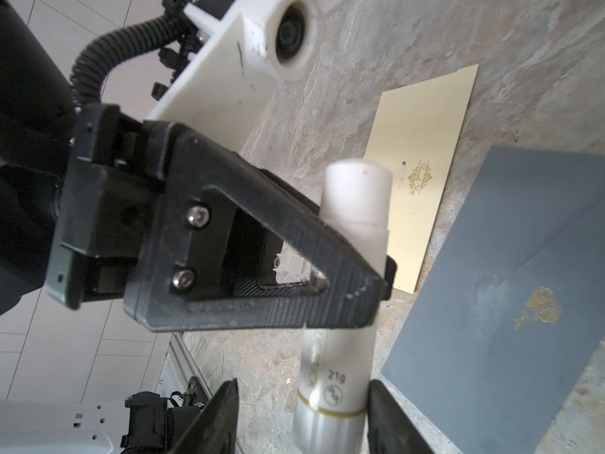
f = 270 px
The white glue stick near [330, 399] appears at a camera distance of 8.0 centimetres.
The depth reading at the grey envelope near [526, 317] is 19.1 centimetres.
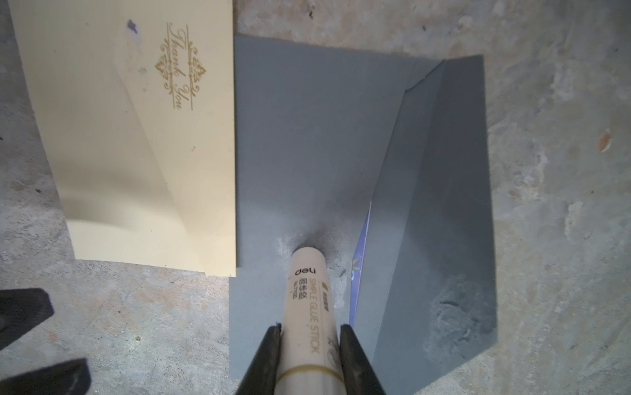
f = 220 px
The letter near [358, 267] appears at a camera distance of 14.7 centimetres.
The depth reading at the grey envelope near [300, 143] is 12.5 centimetres.
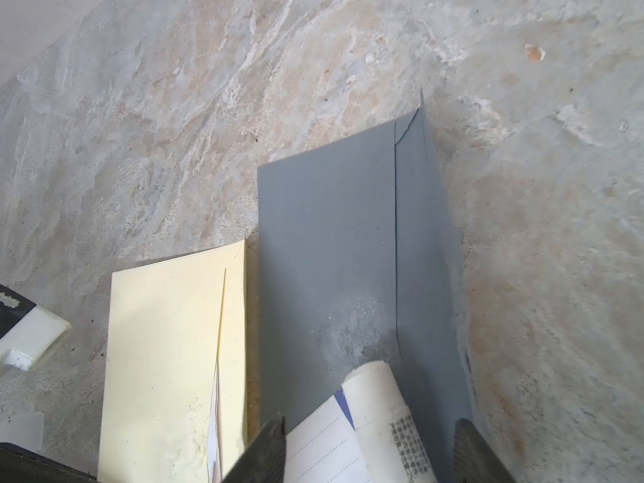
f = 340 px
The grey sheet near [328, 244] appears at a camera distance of 19.2 centimetres.
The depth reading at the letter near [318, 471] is 16.3 centimetres.
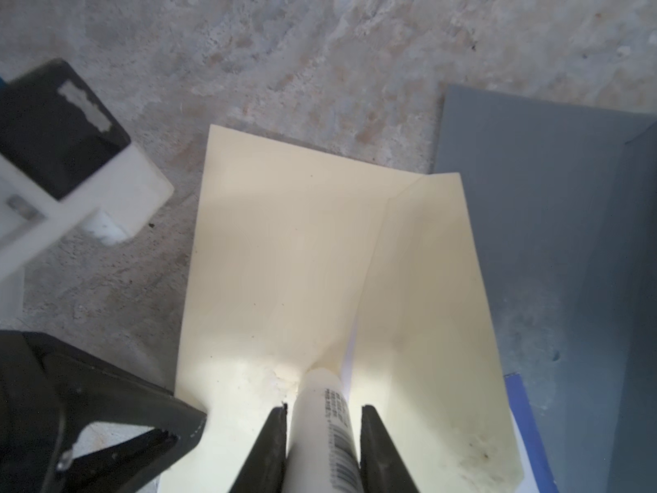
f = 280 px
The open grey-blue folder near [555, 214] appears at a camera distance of 14.8 centimetres.
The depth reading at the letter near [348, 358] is 14.2 centimetres.
